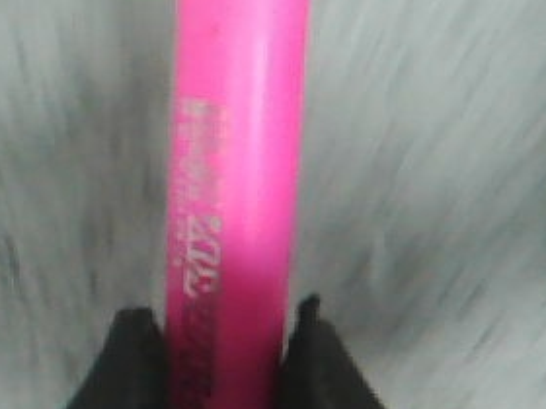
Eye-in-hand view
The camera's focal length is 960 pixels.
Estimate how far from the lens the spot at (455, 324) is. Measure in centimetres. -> 19.3 cm.
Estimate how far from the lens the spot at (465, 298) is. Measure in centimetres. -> 19.3 cm.
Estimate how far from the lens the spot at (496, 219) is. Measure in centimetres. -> 19.4 cm.
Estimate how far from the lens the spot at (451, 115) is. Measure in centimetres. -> 19.0 cm.
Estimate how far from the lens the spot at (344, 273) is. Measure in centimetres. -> 18.6 cm.
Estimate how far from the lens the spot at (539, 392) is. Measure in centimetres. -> 19.8 cm.
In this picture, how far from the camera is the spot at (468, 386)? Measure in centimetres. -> 19.4 cm.
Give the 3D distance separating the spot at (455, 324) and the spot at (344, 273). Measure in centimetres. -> 2.5 cm.
